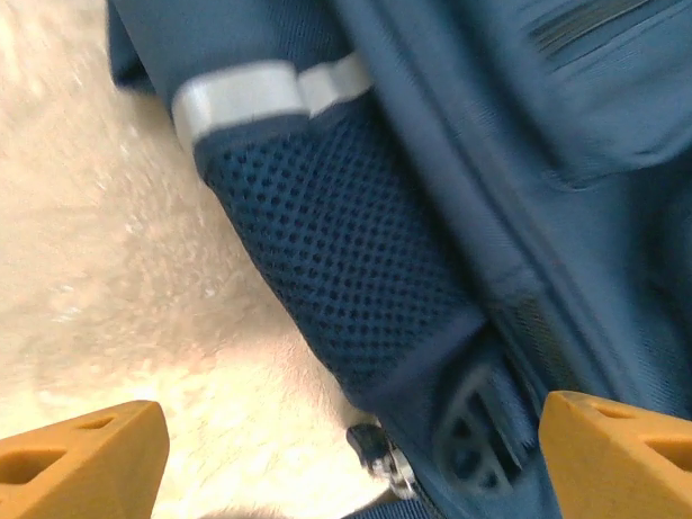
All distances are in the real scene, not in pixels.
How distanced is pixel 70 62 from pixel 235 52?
8.4 cm

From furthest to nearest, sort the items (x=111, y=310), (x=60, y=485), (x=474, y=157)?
(x=111, y=310)
(x=474, y=157)
(x=60, y=485)

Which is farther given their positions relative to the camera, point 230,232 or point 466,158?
point 230,232

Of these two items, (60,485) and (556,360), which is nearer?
(60,485)

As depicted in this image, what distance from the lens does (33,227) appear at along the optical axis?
0.430ft

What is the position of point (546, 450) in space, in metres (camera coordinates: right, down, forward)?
(0.042, 0.040, 0.092)

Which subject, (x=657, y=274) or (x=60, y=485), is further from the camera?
(x=657, y=274)

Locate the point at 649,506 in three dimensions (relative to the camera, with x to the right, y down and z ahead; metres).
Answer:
(0.043, 0.035, 0.062)

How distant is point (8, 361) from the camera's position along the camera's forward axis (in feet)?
0.415

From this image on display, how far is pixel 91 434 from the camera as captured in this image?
2.99 inches

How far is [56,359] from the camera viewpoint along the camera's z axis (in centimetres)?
12.9

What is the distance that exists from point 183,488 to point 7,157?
0.375 feet

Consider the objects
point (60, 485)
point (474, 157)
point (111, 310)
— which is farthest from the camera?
point (111, 310)

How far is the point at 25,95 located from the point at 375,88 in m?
0.113

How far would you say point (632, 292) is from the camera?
11.0cm

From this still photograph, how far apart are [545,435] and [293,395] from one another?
3.09 inches

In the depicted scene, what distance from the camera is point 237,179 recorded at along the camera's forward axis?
0.295 ft

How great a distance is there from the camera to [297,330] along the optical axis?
0.478 ft

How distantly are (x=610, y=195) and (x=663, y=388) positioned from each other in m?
0.049

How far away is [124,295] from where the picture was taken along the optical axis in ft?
0.443

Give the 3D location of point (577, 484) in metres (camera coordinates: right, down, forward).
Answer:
(0.043, 0.042, 0.081)

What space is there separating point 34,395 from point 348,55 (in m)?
0.130

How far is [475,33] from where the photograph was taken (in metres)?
0.097
